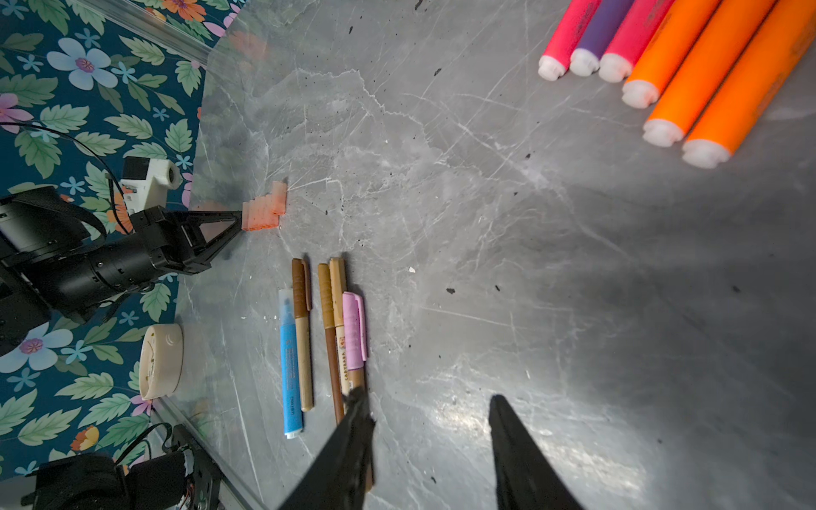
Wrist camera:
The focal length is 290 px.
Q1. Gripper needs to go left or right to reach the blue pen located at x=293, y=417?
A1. left

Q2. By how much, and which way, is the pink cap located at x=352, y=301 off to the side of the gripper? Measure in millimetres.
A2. 58 left

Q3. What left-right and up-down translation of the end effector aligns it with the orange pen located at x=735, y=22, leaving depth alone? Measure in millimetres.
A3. 120 right; 112 up

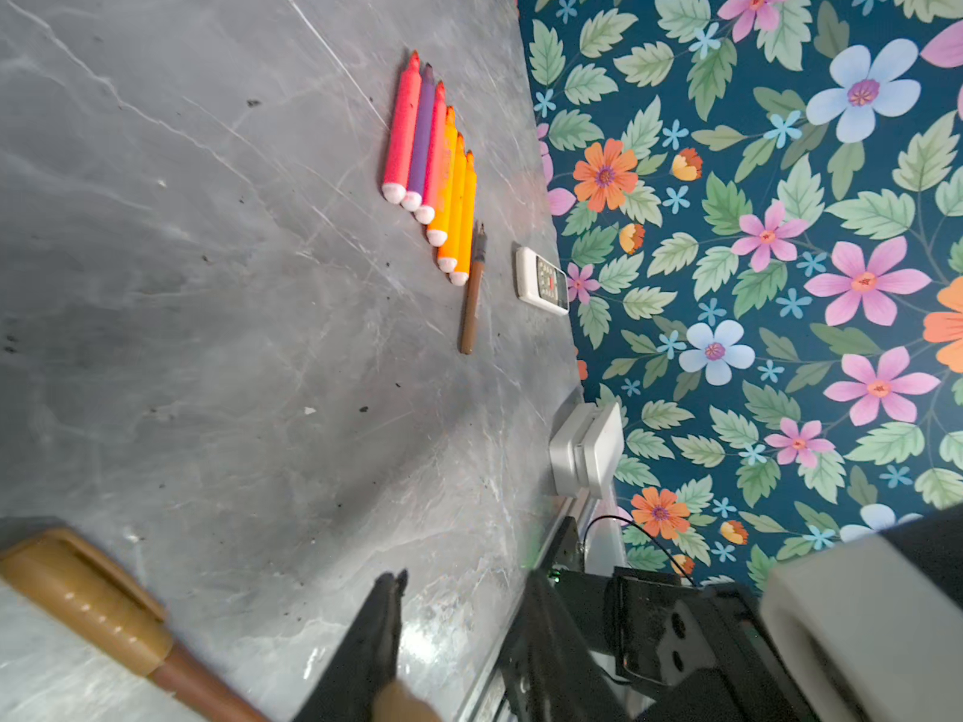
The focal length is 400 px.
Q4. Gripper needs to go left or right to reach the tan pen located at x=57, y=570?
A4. left

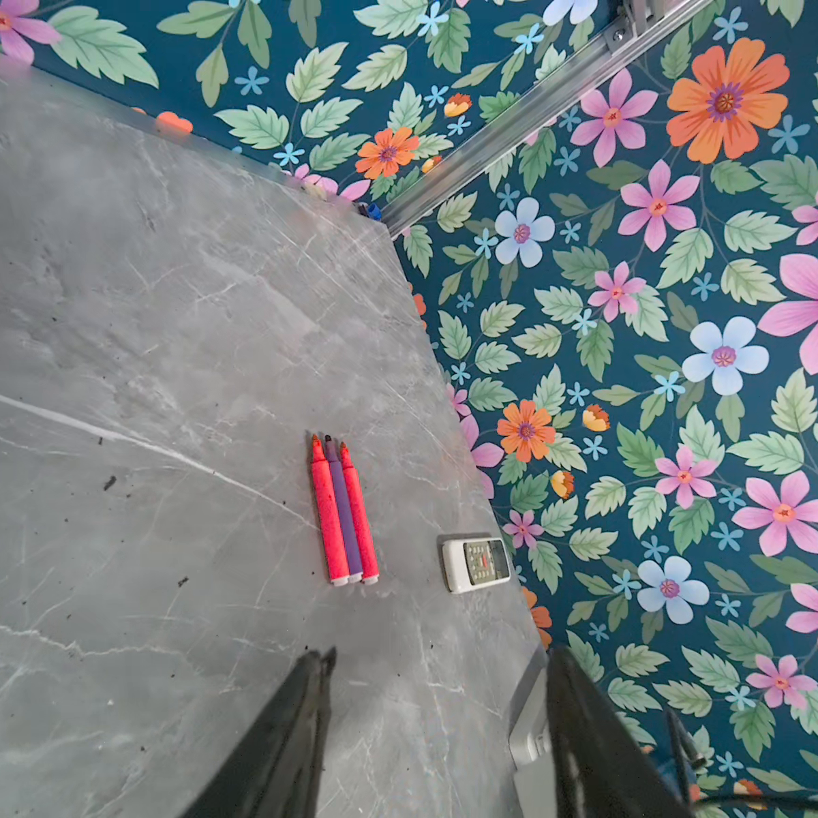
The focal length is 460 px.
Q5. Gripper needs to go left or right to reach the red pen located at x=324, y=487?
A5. left

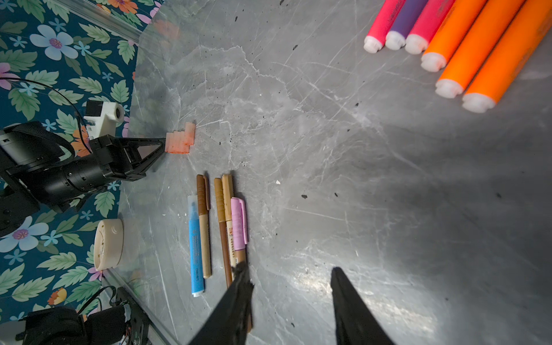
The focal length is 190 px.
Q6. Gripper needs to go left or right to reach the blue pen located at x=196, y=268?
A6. left

